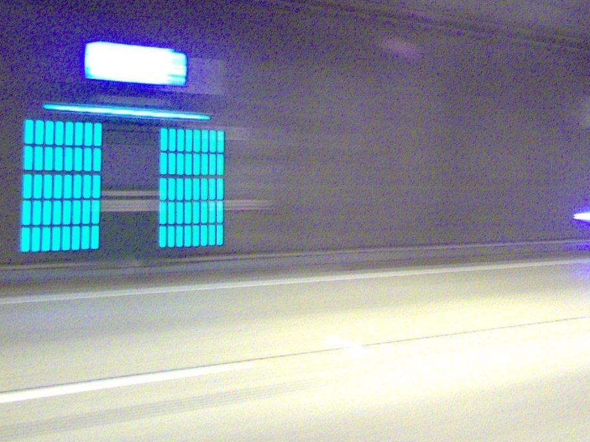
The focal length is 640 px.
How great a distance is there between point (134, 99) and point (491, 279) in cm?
584

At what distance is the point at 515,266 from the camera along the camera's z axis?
10.1 m

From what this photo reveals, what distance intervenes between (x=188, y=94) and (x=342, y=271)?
3.61 metres

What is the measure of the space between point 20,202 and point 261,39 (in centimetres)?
429

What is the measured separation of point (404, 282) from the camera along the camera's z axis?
8.65 metres

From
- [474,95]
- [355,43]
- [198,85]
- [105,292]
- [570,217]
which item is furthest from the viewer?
[570,217]

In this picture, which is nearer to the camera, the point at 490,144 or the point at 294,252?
the point at 294,252

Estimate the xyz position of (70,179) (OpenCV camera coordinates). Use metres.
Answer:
(-3.15, -0.59, 9.70)

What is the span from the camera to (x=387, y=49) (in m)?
11.6

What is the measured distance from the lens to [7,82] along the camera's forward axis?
9.33 meters

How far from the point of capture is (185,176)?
1030 cm

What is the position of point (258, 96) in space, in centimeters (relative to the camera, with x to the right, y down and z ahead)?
(-58, -198, 1070)

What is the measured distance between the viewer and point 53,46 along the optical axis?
9536 millimetres

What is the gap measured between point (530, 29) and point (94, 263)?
9.37m

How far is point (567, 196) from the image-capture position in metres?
13.4

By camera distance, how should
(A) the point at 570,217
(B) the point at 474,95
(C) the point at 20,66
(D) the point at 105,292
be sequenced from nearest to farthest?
1. (D) the point at 105,292
2. (C) the point at 20,66
3. (B) the point at 474,95
4. (A) the point at 570,217

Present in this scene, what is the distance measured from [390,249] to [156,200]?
3.95m

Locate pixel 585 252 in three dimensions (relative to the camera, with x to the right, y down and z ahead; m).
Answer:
(5.51, 0.60, 11.67)

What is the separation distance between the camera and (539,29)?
41.9 ft

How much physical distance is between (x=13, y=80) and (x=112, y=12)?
166cm

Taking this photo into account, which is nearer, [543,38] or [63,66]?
[63,66]

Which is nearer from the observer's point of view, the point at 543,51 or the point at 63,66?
the point at 63,66

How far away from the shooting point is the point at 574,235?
13.5 m
